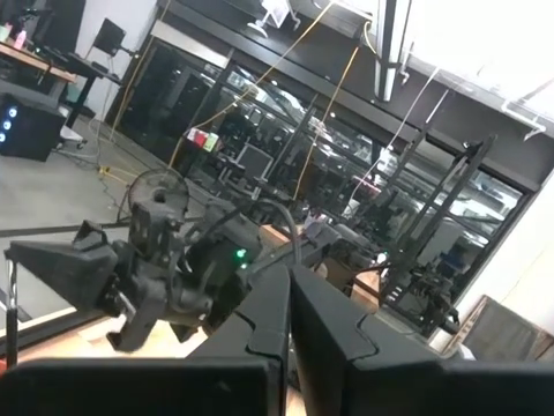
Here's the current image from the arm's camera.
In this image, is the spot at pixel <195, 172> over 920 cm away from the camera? no
